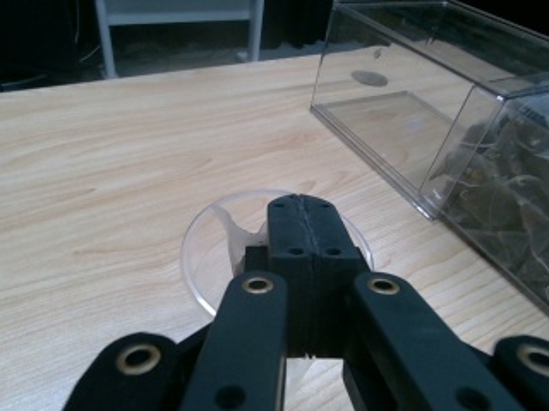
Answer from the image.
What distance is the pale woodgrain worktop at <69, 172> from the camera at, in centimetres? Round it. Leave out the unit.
28
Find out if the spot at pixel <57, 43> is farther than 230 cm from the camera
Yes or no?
no
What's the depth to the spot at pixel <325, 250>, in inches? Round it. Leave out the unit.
3
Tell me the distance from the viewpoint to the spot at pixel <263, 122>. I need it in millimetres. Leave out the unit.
380
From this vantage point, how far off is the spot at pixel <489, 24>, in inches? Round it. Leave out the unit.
15
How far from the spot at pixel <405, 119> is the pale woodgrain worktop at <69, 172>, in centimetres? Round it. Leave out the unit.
27
